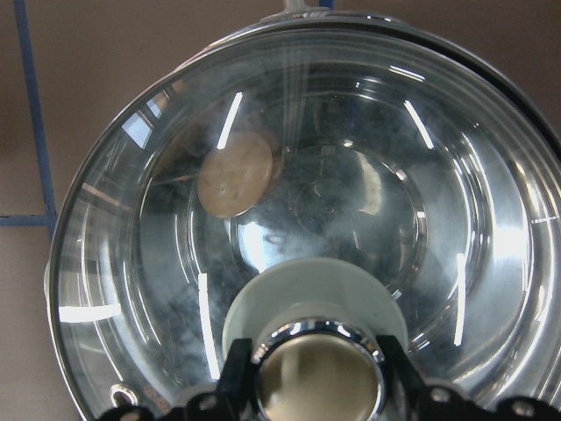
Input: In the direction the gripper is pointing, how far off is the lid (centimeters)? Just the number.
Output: 10.3
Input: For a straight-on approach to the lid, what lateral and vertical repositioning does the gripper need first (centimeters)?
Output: right: 3.2 and up: 9.4
